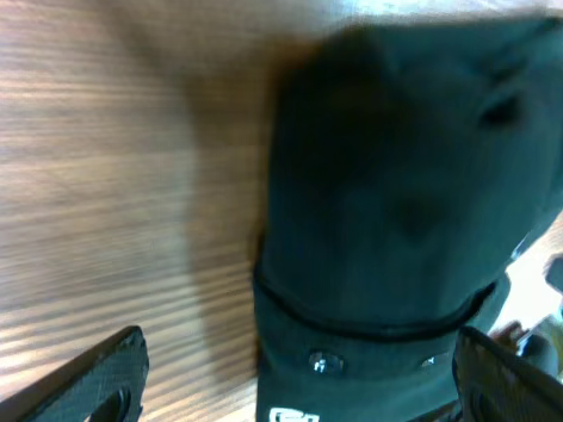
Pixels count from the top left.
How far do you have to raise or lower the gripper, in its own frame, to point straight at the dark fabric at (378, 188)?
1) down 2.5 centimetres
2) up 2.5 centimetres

2

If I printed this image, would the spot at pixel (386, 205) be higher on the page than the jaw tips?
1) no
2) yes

2

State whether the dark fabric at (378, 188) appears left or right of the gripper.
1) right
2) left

1

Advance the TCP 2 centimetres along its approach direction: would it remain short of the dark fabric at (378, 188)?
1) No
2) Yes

2

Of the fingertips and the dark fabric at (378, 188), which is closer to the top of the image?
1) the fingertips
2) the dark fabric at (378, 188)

2

